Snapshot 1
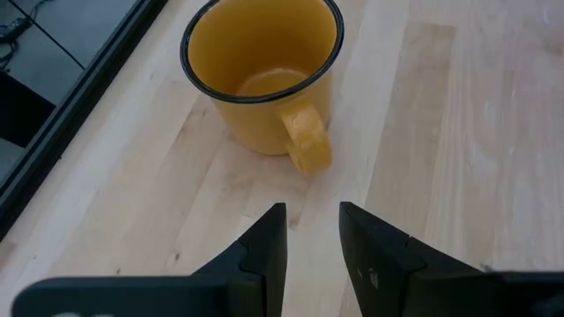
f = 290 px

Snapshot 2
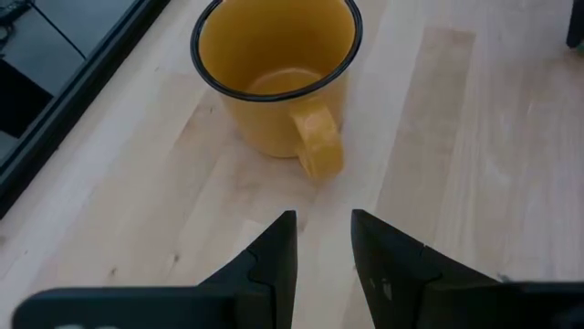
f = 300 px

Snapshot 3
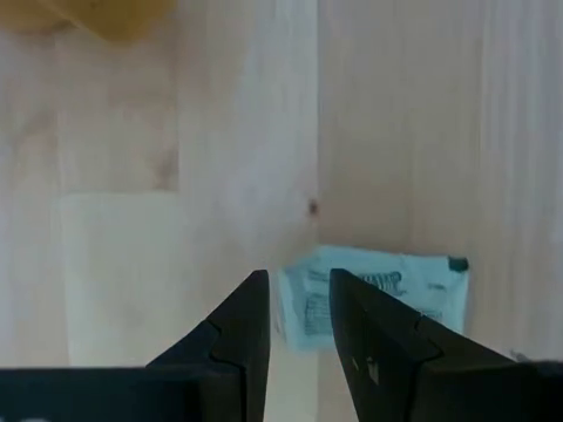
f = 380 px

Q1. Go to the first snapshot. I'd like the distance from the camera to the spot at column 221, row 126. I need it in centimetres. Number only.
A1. 28.4

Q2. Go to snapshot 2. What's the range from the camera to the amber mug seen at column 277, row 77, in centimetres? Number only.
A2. 28.5

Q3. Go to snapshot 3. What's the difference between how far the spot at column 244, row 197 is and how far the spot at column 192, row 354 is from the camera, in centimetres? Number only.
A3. 6.6

